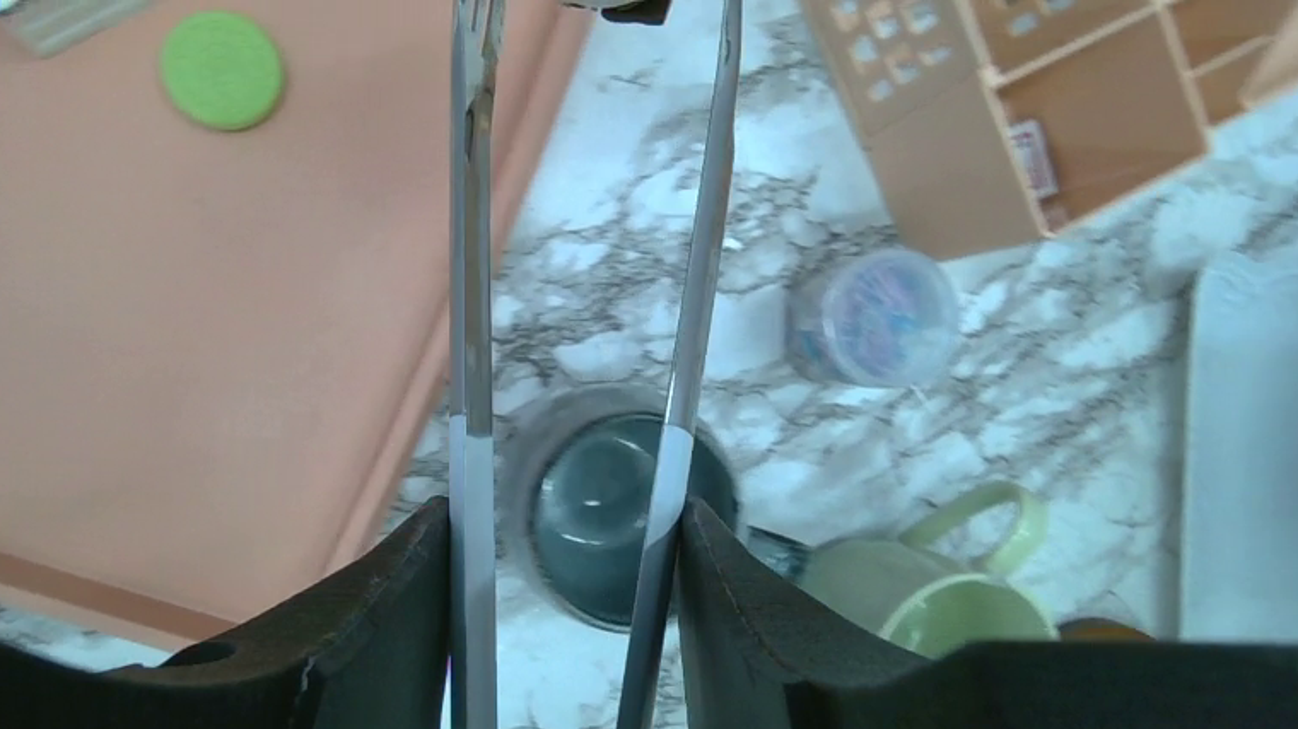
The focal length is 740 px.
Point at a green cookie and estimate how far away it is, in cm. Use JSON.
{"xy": [221, 67], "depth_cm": 28.6}
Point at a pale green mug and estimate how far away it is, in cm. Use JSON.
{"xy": [919, 596], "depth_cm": 28.0}
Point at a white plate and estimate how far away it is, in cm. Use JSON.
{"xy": [1252, 439], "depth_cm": 40.1}
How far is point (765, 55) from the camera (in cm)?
34.8
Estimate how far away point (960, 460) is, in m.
0.38
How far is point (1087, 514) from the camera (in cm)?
39.3
